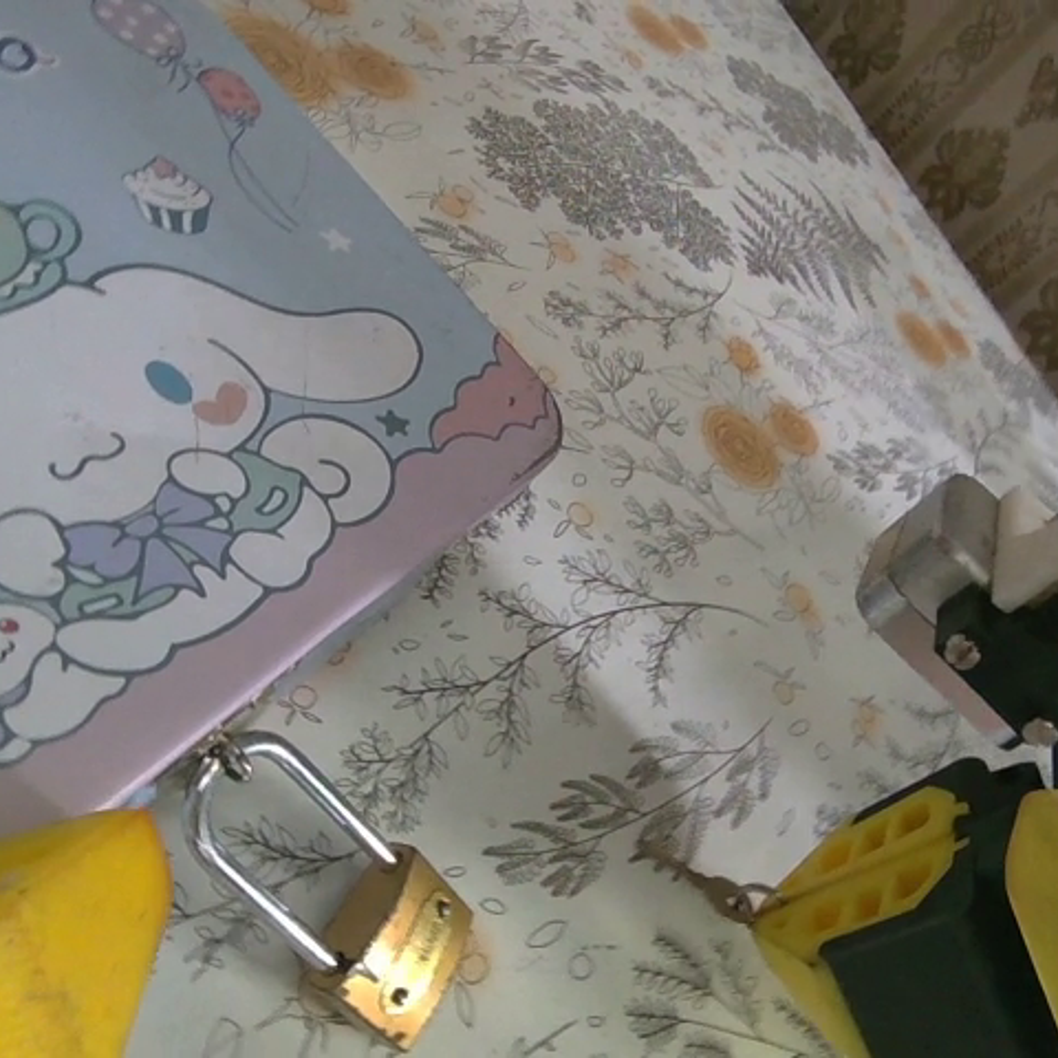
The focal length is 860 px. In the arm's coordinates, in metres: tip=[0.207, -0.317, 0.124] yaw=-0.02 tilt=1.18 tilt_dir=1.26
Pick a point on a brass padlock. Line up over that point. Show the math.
Brass padlock: pixel (389, 953)
Spot straight below the gripper: (311, 967)
Offset right in the image ≈ 0.014 m
Offset up in the image ≈ 0.004 m
Image right, in the arm's axes = (cos(yaw), sin(yaw)) = (cos(-0.02), sin(-0.02)) = (1.000, -0.020)
Image up, in the arm's axes = (-sin(yaw), cos(yaw)) = (0.020, 1.000)
Move = offset right × image right + offset up × image up = 0.014 × (1.000, -0.020) + 0.004 × (0.020, 1.000) = (0.014, 0.004) m
Target = tip + move = (0.207, -0.317) + (0.014, 0.004) = (0.221, -0.313) m
Length of the move = √(0.014² + 0.004²) = 0.015 m
Lined up to begin with (within 0.02 m)? 0.015 < 0.02, so yes
